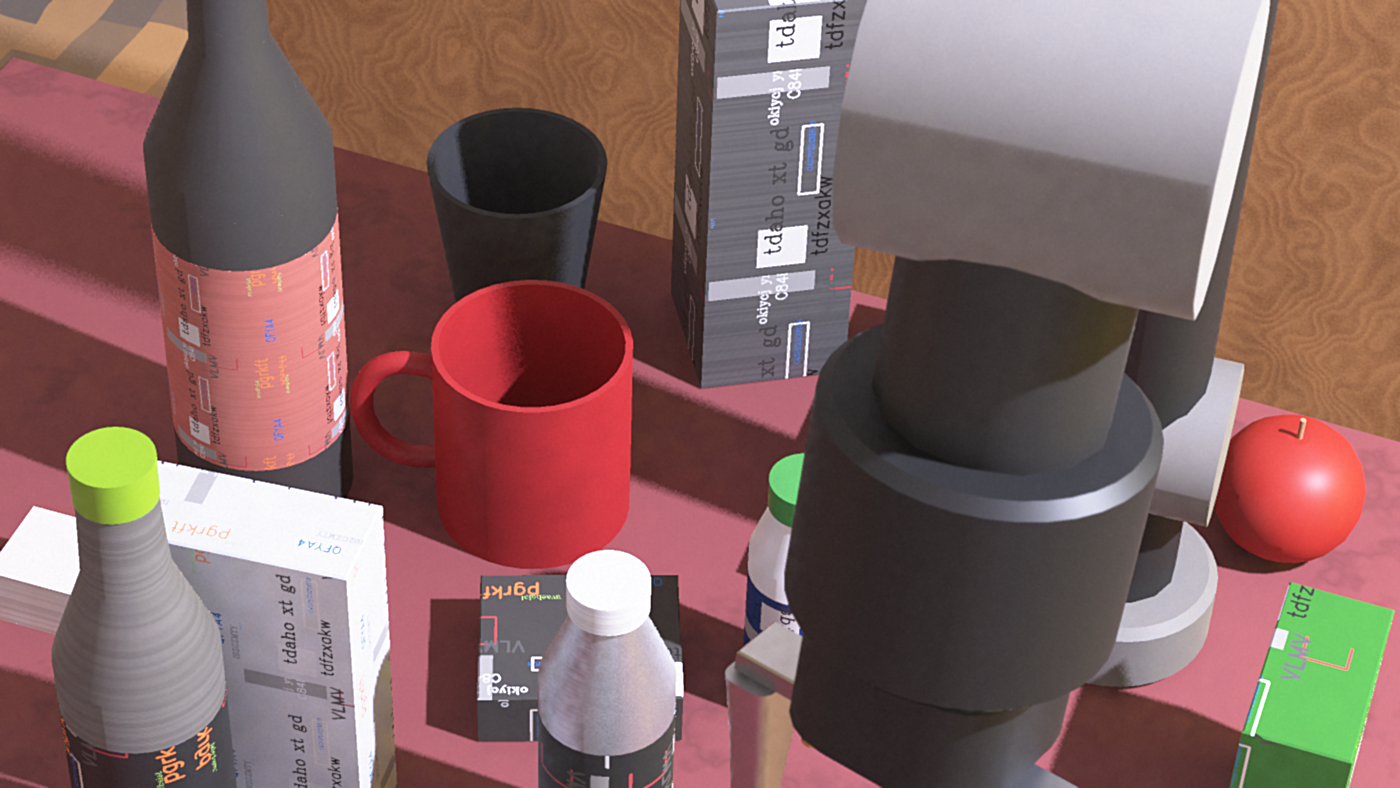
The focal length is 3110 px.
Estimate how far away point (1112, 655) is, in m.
1.28
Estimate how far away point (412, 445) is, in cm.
135.7
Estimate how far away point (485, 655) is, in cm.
126.5
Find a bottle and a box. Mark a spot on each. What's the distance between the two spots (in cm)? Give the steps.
Bottle: pixel (606, 684), depth: about 111.8 cm
Box: pixel (1312, 692), depth: about 116.5 cm
Difference across the image: about 26.3 cm
Depth difference = 116.5 - 111.8 = 4.7 cm
Straight-line distance = sqrt(difference across the image^2 + depth difference^2) = sqrt(26.3^2 + 4.7^2) = 26.7 cm
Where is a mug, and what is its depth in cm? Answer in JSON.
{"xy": [521, 456], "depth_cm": 129.5}
